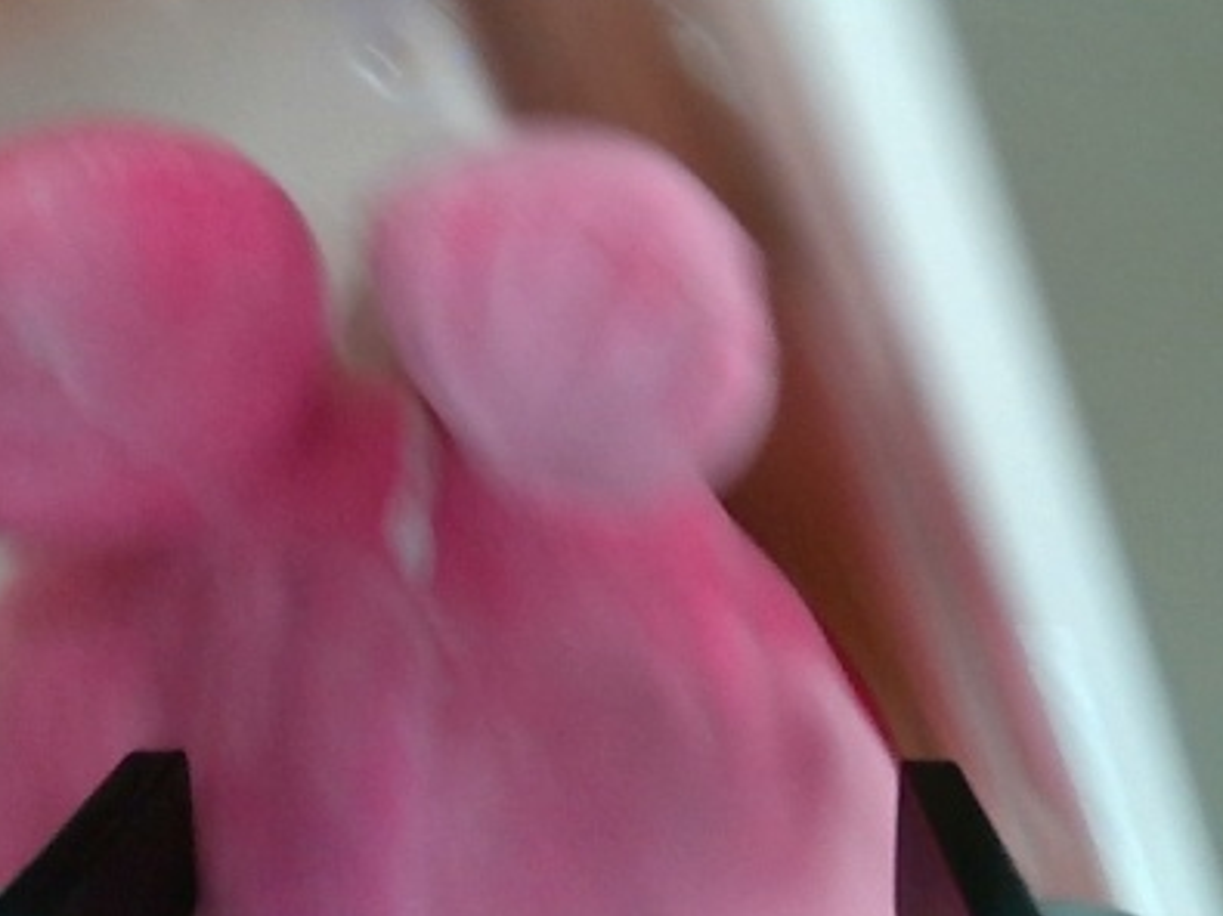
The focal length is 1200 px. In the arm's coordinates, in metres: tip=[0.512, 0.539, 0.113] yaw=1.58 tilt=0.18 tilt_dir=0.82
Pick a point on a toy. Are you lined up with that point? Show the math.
Toy: pixel (413, 691)
Spot straight below the gripper: (557, 790)
Error right in the image ≈ -0.019 m
Error up in the image ≈ 0.015 m
Image right, in the arm's axes = (cos(yaw), sin(yaw)) = (cos(1.58), sin(1.58)) = (-0.009, 1.000)
Image up, in the arm's axes = (-sin(yaw), cos(yaw)) = (-1.000, -0.009)
Move = error right × image right + error up × image up = -0.019 × (-0.009, 1.000) + 0.015 × (-1.000, -0.009) = (-0.015, -0.019) m
Goal = tip + move = (0.512, 0.539) + (-0.015, -0.019) = (0.497, 0.520) m
Distance to move = √((-0.015)² + (-0.019)²) = 0.024 m
Lined up (within 0.02 m)? 0.024 ≥ 0.02, so no
